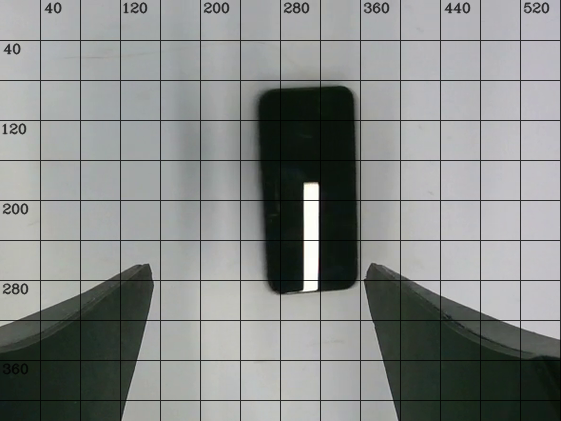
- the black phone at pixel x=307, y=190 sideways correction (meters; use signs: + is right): +0.036
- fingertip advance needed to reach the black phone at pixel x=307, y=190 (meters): 0.115
